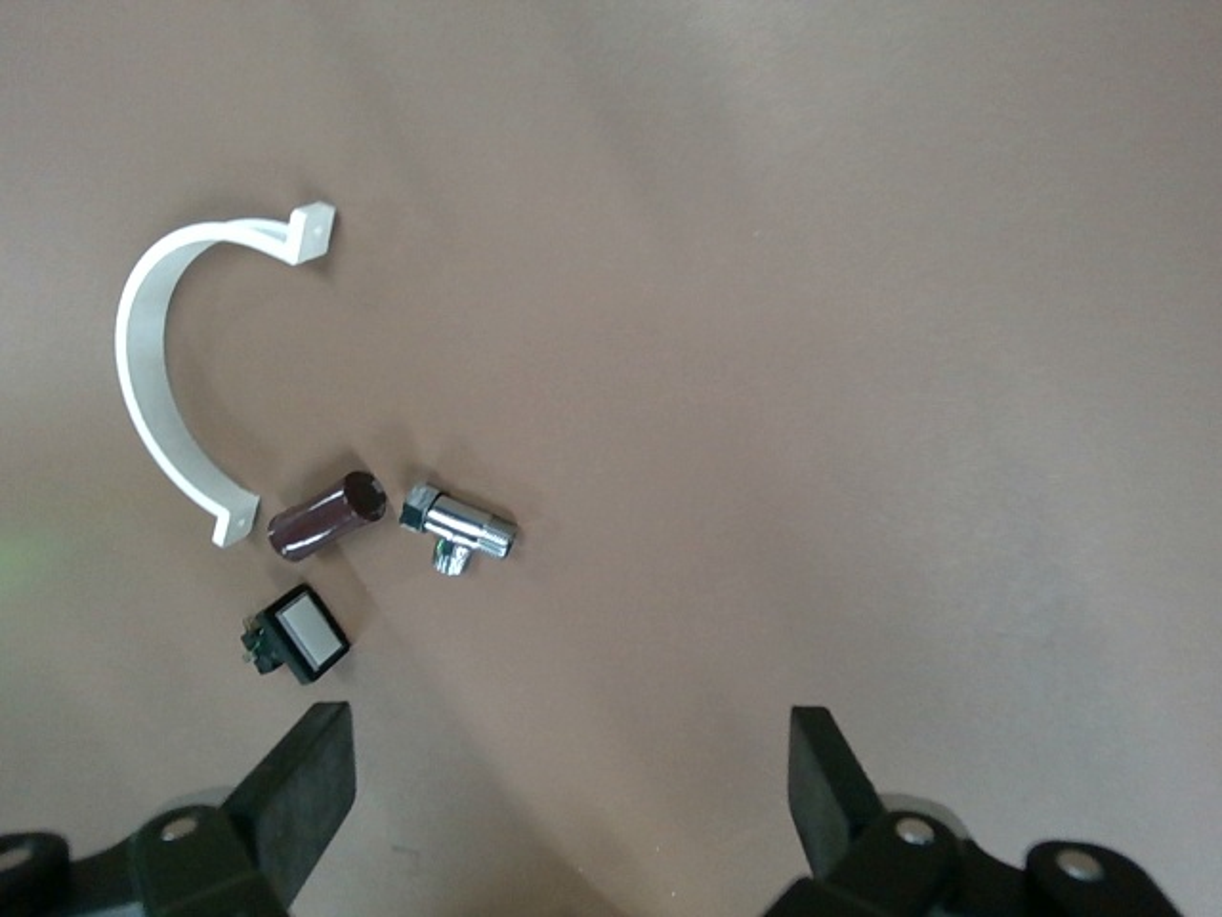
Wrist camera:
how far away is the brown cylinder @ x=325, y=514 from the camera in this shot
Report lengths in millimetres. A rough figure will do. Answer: Somewhere near 386 millimeters.
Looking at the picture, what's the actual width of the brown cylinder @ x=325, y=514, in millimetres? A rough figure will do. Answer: I'd put it at 25 millimeters.
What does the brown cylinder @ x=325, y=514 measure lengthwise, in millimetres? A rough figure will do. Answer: Somewhere around 66 millimeters.
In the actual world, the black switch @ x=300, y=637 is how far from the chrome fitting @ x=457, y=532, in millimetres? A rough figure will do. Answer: Around 125 millimeters, point to point.
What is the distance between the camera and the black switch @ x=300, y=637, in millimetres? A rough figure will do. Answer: Looks like 422 millimeters.
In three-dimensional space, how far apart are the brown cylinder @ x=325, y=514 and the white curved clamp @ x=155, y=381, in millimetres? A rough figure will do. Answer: My estimate is 129 millimeters.
